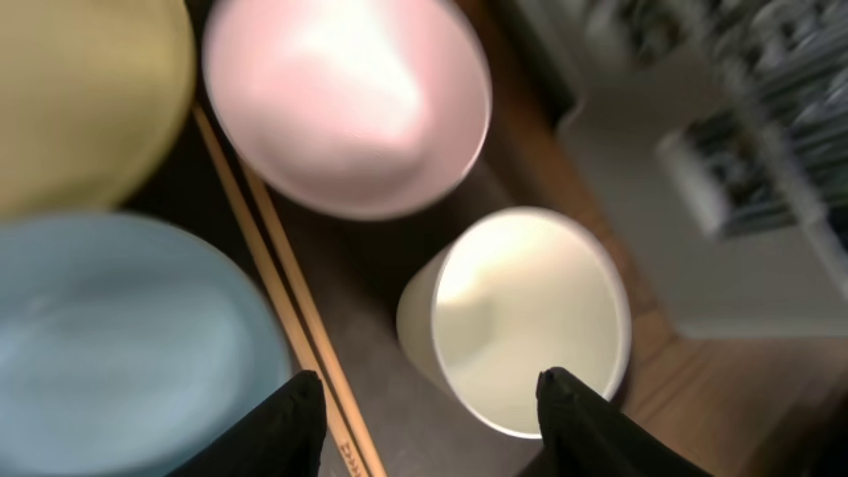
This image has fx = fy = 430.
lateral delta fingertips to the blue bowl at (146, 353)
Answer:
It comes to 4.6 inches to the left.
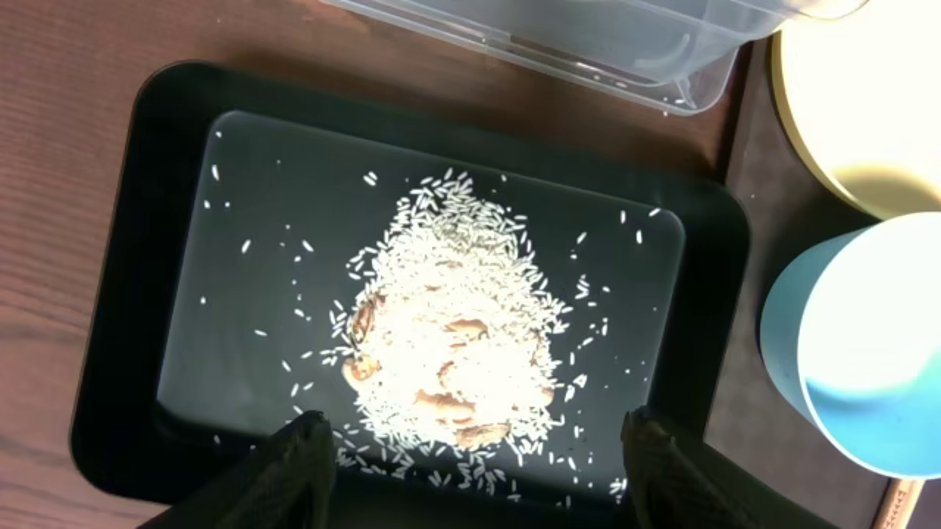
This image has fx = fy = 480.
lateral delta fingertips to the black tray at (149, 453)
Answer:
It comes to 6.1 inches to the left.
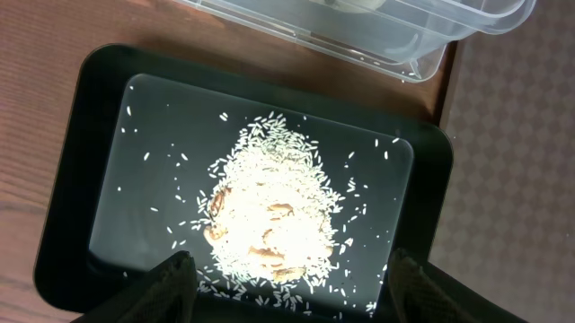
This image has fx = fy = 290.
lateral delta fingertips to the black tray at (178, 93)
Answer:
It comes to 3.5 inches to the left.
